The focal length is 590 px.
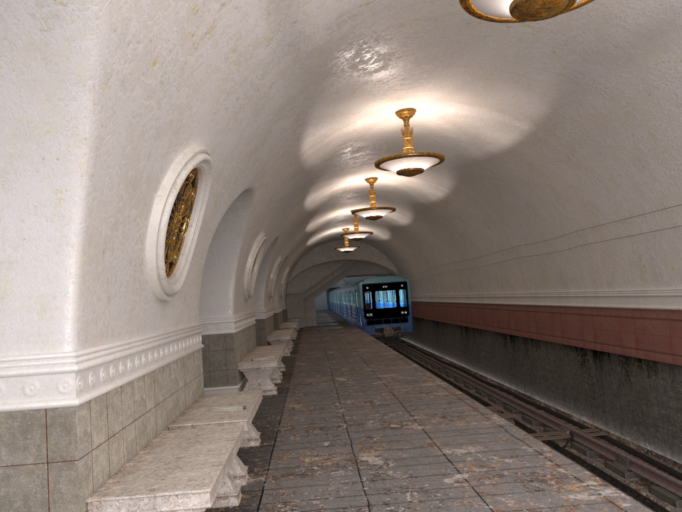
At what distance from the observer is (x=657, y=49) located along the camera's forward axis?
5372 millimetres

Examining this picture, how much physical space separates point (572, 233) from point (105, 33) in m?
8.39

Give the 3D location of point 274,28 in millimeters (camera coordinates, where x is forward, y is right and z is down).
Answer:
(4303, -488, -1657)

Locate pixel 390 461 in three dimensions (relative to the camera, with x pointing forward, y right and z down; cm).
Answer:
(498, 42, 173)

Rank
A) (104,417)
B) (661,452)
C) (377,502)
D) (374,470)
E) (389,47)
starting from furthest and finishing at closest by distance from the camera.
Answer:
(661,452) → (389,47) → (374,470) → (377,502) → (104,417)

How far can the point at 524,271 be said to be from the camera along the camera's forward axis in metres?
12.0

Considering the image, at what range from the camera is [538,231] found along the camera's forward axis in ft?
34.9

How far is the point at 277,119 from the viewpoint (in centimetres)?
621

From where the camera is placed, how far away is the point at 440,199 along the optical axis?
1387 cm

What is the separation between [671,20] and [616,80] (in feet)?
3.81

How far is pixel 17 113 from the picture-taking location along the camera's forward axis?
266 cm

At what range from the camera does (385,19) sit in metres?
5.39

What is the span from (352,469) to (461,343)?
13793 millimetres

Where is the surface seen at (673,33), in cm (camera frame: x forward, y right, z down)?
(509, 286, -192)

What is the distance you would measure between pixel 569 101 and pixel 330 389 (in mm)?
5222

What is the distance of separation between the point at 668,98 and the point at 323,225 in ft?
47.4

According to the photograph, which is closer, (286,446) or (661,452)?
(286,446)

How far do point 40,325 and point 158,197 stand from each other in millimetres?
1362

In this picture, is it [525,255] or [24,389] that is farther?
[525,255]

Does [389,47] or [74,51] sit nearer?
[74,51]

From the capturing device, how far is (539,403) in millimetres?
11848

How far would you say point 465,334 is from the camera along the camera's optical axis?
17.5 meters

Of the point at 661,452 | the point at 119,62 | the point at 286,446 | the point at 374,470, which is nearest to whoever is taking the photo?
the point at 119,62
